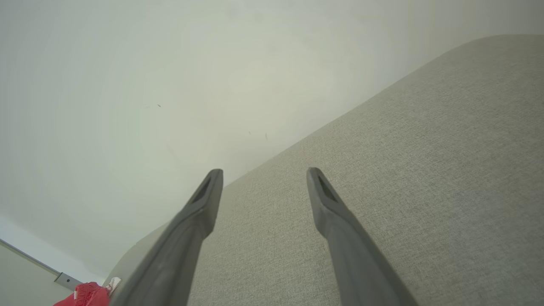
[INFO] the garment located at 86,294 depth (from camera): 406 millimetres
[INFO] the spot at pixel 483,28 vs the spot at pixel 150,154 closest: The spot at pixel 483,28
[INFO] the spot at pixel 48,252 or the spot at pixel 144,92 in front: The spot at pixel 144,92
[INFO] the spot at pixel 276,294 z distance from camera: 210 millimetres
